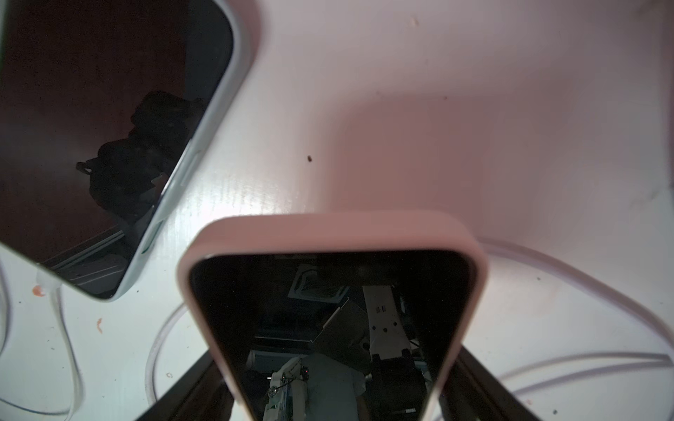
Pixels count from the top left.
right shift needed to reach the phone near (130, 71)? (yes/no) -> no
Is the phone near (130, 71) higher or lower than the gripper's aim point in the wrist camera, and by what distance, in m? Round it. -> 0.09 m up
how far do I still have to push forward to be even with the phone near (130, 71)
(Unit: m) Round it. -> 0.03 m
